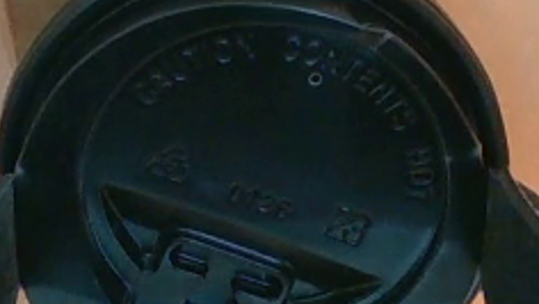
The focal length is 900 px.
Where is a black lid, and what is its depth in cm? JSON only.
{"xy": [250, 133], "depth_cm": 13.6}
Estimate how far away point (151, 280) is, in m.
0.143
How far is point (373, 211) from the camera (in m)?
0.138
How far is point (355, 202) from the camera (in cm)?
13.8
